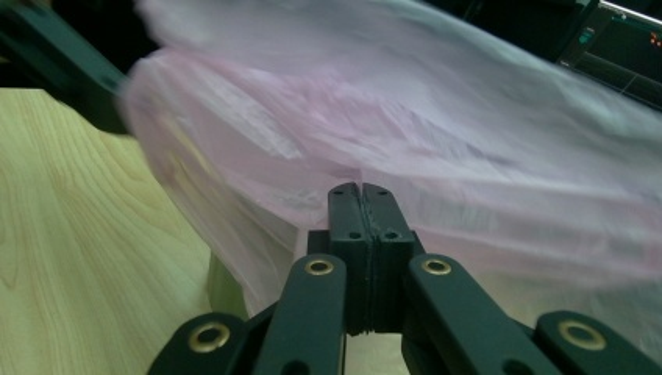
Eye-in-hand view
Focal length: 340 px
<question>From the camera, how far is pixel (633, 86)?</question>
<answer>1.440 m or so.</answer>
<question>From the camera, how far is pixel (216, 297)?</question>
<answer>0.294 m or so.</answer>
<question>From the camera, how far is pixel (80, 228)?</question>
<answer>0.317 m or so.</answer>
